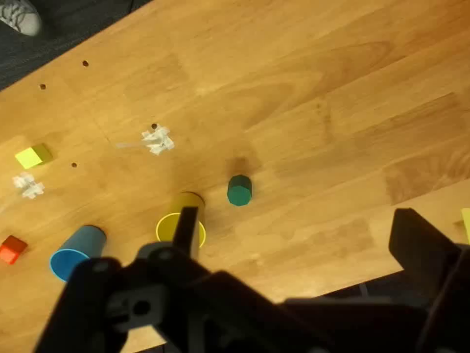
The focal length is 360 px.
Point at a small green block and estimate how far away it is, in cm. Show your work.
Location: (239, 191)
Endpoints: (239, 174), (239, 206)
Size in the image = 206 − 174 = 32 px
Real size ≈ 5.2 cm
Depth = focal length × real size ÷ size in the image = 360 × 5.2 ÷ 32 = 58.5 cm
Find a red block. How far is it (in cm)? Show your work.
Location: (11, 250)
Endpoints: (3, 260), (19, 238)
Size in the image = √((19 − 3)² + (260 − 238)²) = 27 px
Real size ≈ 4.8 cm
Depth = focal length × real size ÷ size in the image = 360 × 4.8 ÷ 27 = 64.0 cm
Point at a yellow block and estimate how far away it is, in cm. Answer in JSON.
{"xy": [33, 156], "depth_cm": 56.8}
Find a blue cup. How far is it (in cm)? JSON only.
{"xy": [81, 245], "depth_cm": 59.8}
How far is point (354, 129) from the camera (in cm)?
54.8
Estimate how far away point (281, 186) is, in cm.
60.0
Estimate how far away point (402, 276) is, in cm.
157.4
